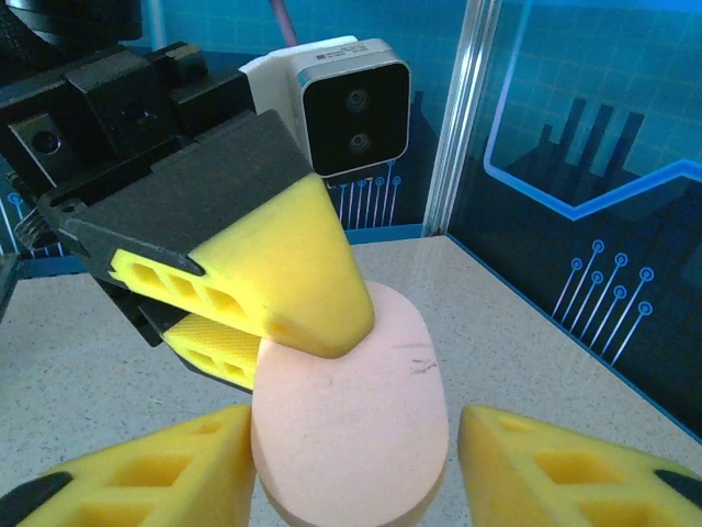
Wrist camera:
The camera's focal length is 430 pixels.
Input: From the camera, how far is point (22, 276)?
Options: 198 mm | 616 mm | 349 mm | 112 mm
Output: 616 mm
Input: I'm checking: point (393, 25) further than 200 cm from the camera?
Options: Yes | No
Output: No
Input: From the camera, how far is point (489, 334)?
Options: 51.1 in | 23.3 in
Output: 23.3 in
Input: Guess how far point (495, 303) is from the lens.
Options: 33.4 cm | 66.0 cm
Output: 66.0 cm
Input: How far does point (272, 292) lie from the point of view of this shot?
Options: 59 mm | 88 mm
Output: 88 mm
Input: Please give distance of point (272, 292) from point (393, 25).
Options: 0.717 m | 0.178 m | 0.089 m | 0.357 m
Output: 0.717 m
